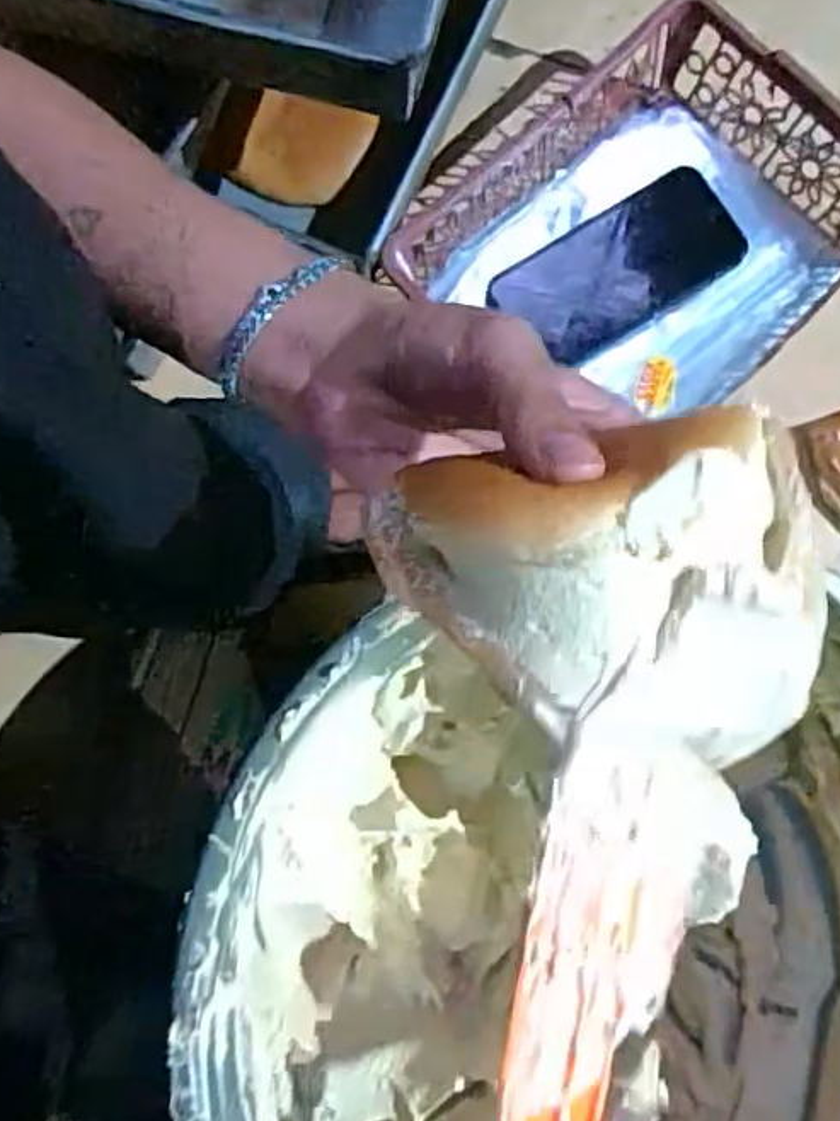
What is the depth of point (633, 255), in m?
0.653
